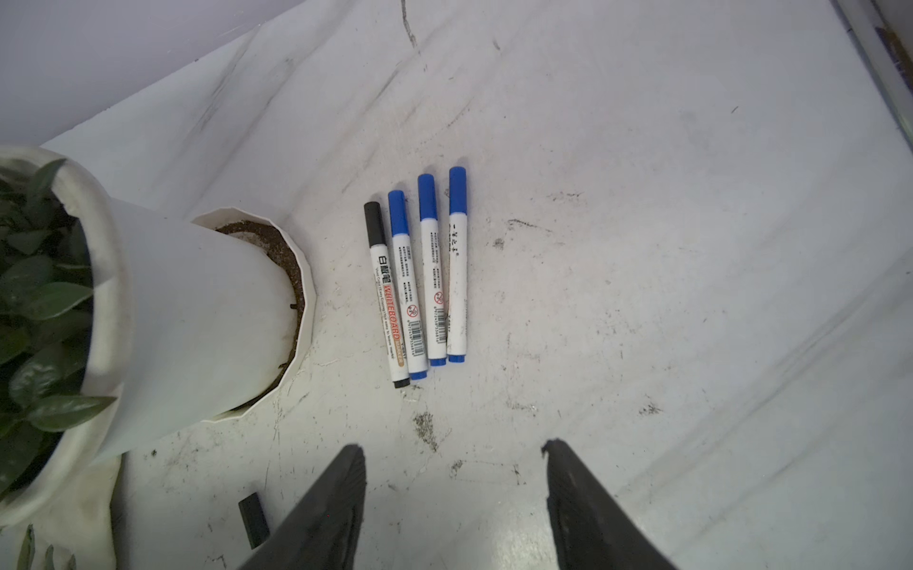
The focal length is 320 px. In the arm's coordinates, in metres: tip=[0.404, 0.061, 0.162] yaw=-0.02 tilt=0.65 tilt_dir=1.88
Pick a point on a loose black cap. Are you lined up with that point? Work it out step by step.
Loose black cap: at (252, 519)
Spot straight below the gripper: (494, 379)
Error right in the picture ~ -0.189 m
Error up in the picture ~ -0.105 m
Picture right, in the arm's axes = (cos(yaw), sin(yaw)) = (cos(-0.02), sin(-0.02)) = (1.000, -0.020)
Picture up, in the arm's axes = (-sin(yaw), cos(yaw)) = (0.020, 1.000)
Move = error right * picture right + error up * picture up = -0.189 * (1.000, -0.020) + (-0.105) * (0.020, 1.000) = (-0.191, -0.101) m
Goal = tip + move = (0.404, 0.061) + (-0.191, -0.101) = (0.213, -0.040) m
Length of the move = sqrt((-0.191)**2 + (-0.101)**2) = 0.216 m
Lined up (within 0.02 m)? 0.216 >= 0.02, so no
